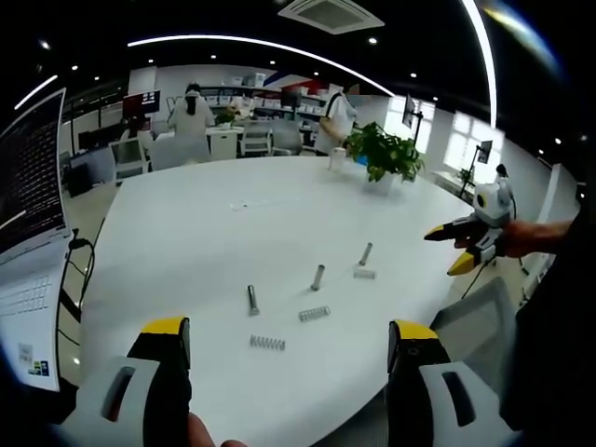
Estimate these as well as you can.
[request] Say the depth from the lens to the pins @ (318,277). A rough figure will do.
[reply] About 14 in.
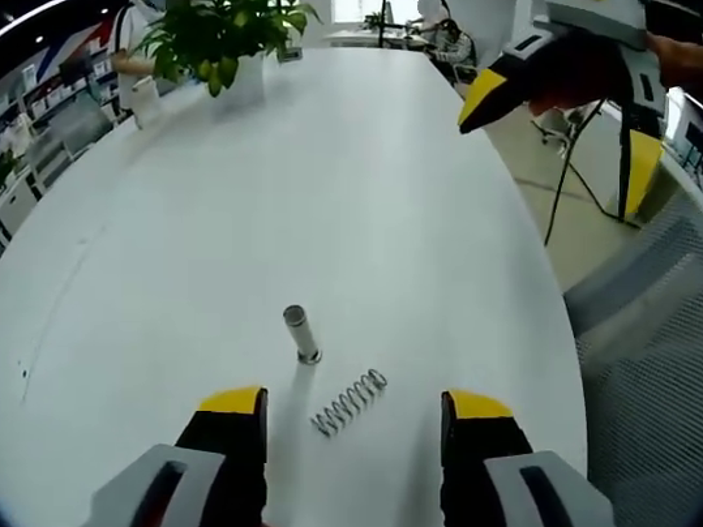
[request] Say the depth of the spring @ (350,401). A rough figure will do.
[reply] About 6 in.
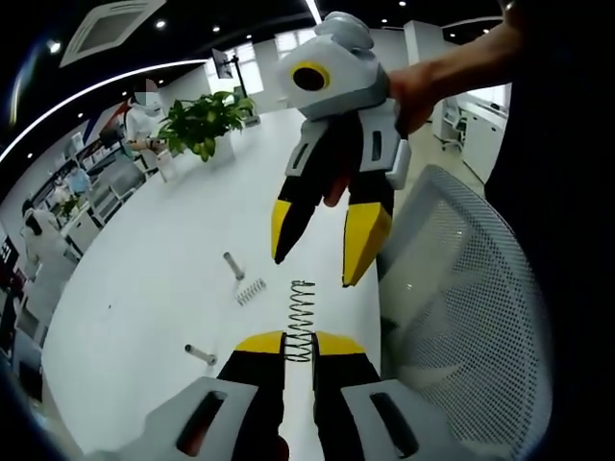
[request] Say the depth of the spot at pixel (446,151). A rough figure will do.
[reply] About 90 in.
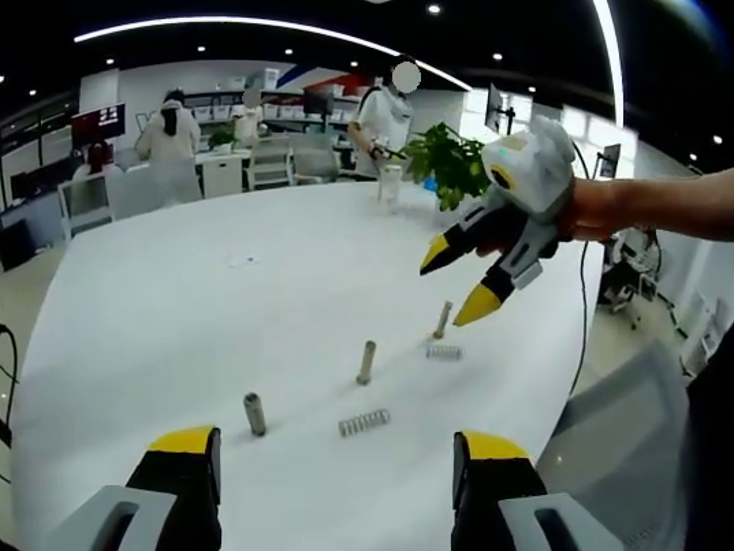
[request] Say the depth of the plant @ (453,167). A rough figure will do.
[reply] About 31 in.
